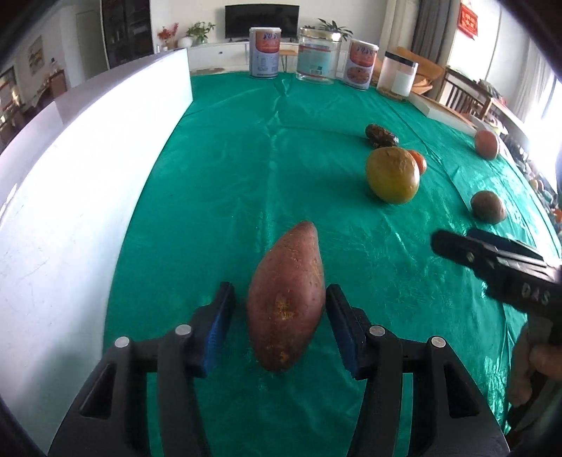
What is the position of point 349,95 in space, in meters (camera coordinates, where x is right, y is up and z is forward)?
(0.140, 0.270, 0.349)

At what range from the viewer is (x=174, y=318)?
0.113m

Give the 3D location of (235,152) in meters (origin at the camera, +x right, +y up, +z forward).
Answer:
(-0.044, 0.082, 0.207)

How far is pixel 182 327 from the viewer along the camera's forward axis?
7.5 centimetres

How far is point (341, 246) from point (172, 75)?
0.287 meters

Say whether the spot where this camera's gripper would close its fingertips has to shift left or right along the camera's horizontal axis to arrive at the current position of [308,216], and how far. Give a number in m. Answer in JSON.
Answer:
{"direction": "right", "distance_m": 0.023}

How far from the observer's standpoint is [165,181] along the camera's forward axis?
0.587ft

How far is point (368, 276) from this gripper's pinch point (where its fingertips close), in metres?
0.062

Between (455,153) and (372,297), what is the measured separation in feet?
1.146

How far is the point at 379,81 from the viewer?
0.389 m

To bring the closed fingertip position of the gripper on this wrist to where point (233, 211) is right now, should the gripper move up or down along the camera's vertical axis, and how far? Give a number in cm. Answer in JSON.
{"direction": "up", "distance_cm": 5.1}

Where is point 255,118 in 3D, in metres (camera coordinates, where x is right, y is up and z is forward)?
(-0.030, 0.148, 0.253)

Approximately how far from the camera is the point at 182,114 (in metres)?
0.261

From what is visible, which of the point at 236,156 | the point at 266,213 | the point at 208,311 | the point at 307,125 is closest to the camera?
the point at 208,311

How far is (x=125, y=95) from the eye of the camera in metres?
0.119

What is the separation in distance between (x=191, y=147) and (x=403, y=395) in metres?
0.286

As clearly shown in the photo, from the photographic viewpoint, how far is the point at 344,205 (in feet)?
0.568

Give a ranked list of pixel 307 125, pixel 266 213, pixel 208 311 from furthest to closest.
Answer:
pixel 307 125
pixel 266 213
pixel 208 311

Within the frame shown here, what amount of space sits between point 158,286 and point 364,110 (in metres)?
0.376

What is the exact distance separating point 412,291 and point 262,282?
0.360 ft

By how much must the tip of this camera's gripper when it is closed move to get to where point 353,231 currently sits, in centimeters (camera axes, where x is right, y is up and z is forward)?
(5.7, 3.6, 2.8)

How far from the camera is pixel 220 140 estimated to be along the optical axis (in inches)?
8.62

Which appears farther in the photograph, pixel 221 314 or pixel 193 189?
pixel 193 189

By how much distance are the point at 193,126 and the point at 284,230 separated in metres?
0.197

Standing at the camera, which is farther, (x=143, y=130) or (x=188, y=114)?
(x=188, y=114)

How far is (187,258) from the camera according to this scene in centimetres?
13.7
